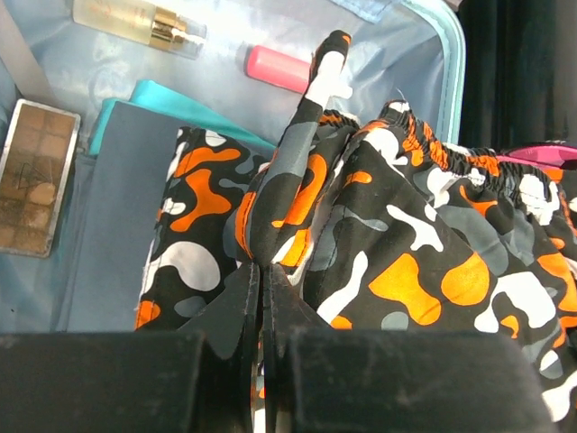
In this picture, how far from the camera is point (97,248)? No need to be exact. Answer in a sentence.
The distance between the lens and point (97,248) is 30 centimetres.

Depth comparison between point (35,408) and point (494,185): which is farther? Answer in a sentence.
Between point (35,408) and point (494,185), the one lying at greater depth is point (494,185).

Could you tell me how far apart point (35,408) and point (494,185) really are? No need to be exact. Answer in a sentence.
The Euclidean distance from point (35,408) to point (494,185) measures 25 centimetres.

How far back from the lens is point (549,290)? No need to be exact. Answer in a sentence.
Point (549,290) has a depth from the camera of 21 centimetres.

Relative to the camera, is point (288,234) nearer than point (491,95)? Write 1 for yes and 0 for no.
1

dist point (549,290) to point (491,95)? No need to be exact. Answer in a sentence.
The 3D distance between point (549,290) and point (491,95) comes to 29 centimetres.

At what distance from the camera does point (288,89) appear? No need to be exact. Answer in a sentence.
Relative to the camera, point (288,89) sits at a depth of 44 centimetres.

